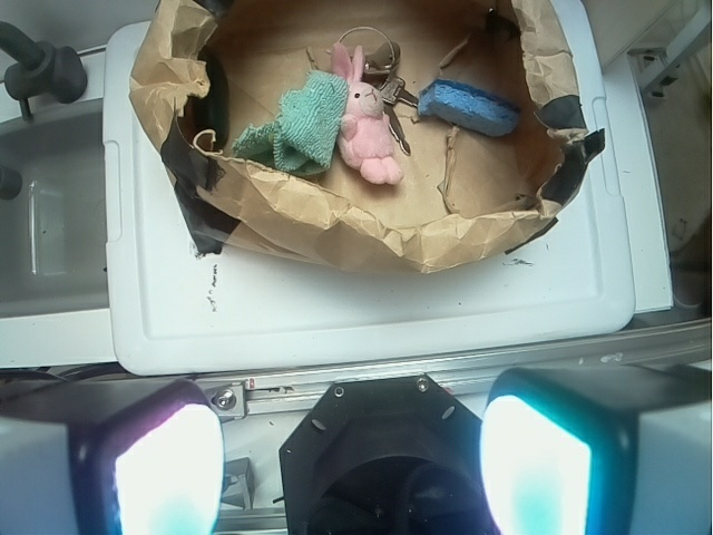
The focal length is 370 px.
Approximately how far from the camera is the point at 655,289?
27.7 cm

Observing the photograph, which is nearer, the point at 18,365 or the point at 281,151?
the point at 281,151

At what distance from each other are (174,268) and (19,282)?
15.8cm

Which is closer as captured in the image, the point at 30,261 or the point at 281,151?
the point at 281,151

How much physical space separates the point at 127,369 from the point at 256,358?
0.352 feet

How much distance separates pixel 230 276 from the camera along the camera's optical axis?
286mm

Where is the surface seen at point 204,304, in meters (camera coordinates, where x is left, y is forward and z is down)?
(0.105, 0.285, 0.025)

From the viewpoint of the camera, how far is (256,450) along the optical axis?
0.945 ft

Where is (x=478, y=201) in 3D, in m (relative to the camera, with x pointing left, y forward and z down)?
(-0.108, 0.281, -0.055)

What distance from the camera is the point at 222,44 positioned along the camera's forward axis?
0.926ft

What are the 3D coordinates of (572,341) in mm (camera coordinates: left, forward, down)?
(-179, 274, 53)

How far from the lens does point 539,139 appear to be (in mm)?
256

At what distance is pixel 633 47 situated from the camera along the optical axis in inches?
10.11

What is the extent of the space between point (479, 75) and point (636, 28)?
0.393 feet

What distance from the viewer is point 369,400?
25.7cm

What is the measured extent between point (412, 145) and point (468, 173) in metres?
0.05

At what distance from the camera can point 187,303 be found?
0.29 metres

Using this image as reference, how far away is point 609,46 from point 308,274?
1.004ft

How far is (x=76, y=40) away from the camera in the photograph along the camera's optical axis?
0.988 feet

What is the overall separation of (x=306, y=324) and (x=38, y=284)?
24.3cm
